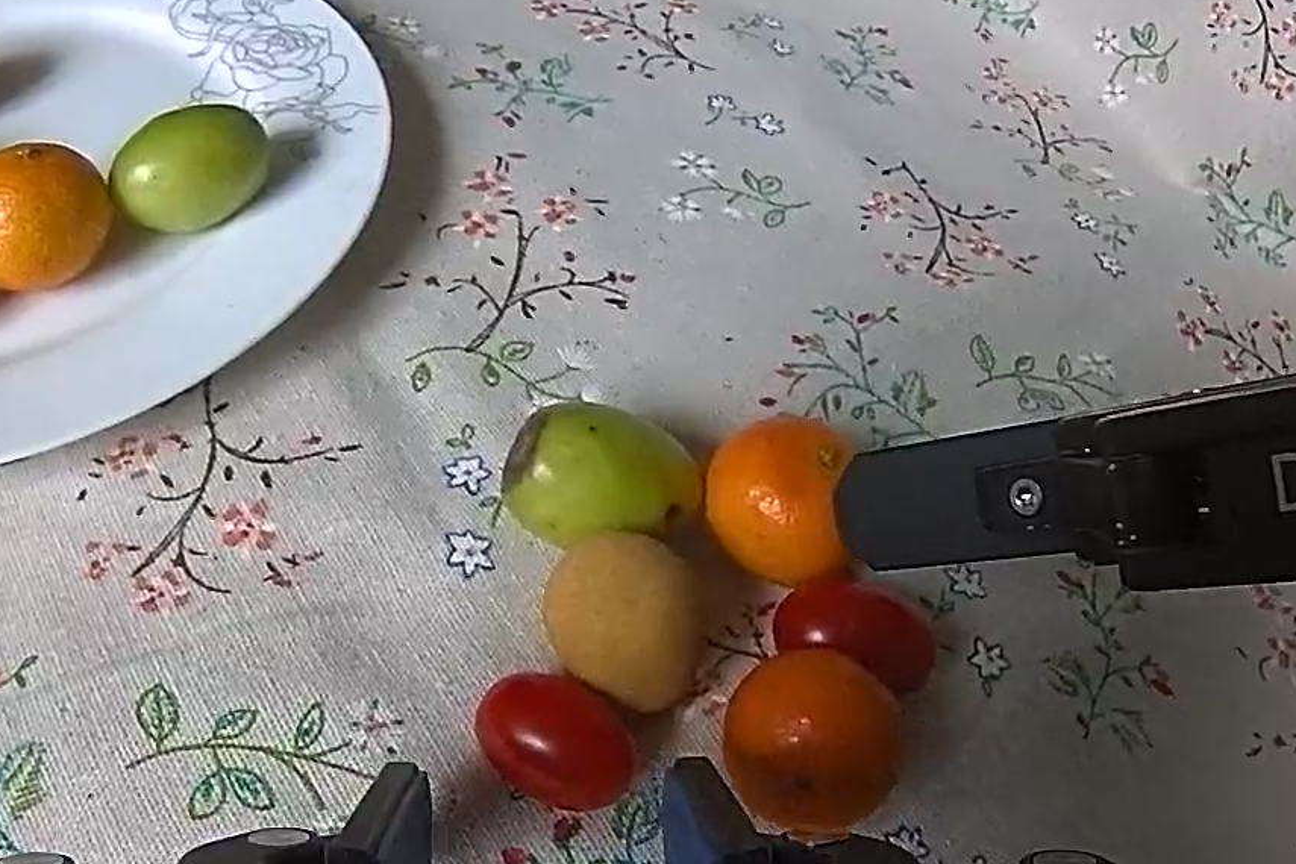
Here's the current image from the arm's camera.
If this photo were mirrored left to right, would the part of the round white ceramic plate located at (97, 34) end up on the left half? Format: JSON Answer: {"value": "no"}
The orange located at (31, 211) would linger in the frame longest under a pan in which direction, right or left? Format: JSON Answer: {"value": "left"}
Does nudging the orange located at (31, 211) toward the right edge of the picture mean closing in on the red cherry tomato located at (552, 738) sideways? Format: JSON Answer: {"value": "yes"}
